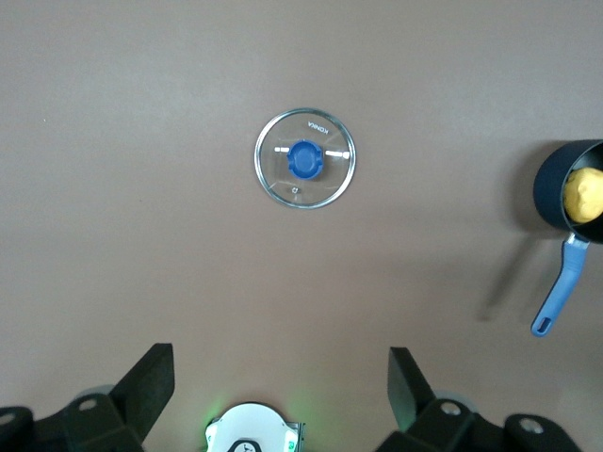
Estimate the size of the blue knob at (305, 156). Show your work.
Real span ≈ 6.1 cm
Edges: (305, 140), (305, 179)
Span in pixels = 179 − 140 = 39 px
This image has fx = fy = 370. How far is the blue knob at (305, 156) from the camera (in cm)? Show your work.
Distance = focal length × real span ÷ span in pixels = 370 × 6.1 ÷ 39 = 57.9 cm
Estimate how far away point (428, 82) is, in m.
0.606
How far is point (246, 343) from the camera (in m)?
0.713
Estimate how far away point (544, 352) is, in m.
0.712
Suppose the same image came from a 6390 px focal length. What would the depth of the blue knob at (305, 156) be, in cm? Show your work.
Distance = focal length × real span ÷ span in pixels = 6390 × 6.1 ÷ 39 = 999.5 cm
